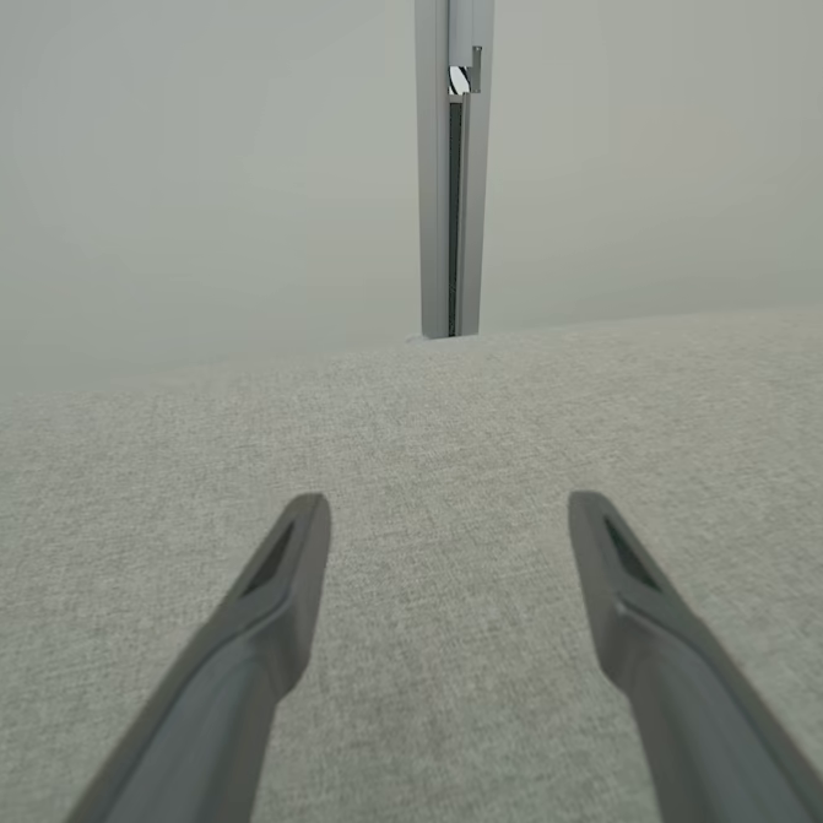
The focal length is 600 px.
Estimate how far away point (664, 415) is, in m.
0.233
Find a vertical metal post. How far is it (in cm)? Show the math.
Location: (455, 258)
Endpoints: (420, 168), (485, 168)
Span in the image = 485 - 420 = 65 px
True span ≈ 6.1 cm
Depth = focal length × true span / span in the image = 600 × 6.1 / 65 = 56.3 cm
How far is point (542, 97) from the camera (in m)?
0.542
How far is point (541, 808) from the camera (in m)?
0.108
